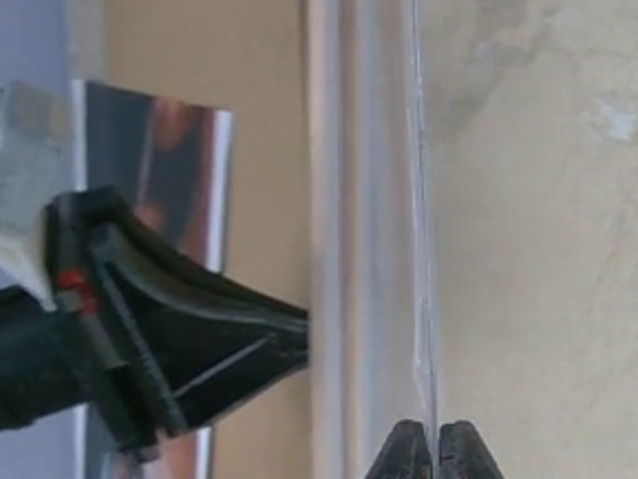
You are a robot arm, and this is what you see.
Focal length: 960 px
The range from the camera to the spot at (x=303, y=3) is 0.471m.
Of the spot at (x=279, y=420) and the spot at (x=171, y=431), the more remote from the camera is the spot at (x=279, y=420).
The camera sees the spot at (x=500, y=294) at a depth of 0.345m.
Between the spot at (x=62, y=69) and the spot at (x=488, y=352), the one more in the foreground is the spot at (x=488, y=352).
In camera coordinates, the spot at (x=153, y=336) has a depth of 0.394m.
